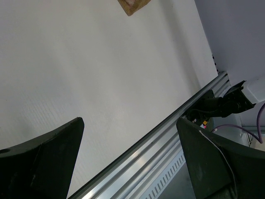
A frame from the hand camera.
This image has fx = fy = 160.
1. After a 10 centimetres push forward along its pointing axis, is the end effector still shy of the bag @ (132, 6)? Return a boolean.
True
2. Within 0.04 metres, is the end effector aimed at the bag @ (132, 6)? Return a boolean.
True
